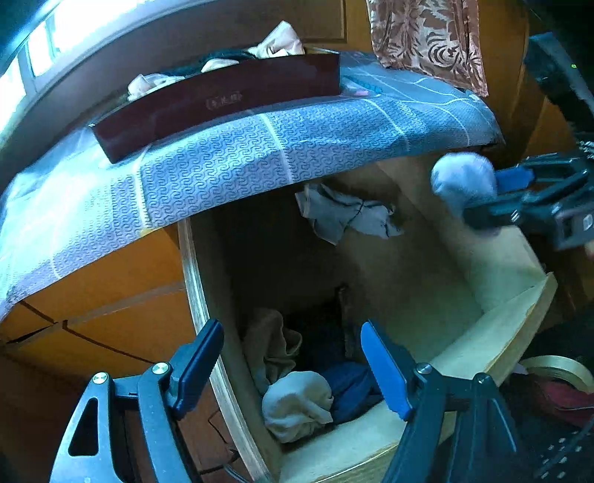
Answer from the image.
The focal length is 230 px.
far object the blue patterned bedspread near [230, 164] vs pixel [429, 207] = pixel [429, 207]
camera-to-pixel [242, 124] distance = 14.1 cm
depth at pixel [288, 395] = 15.0 cm
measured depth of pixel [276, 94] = 18.9 cm
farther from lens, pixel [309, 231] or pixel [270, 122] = pixel [309, 231]
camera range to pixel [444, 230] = 28.4 cm
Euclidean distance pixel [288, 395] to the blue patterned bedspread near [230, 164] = 16.7 cm
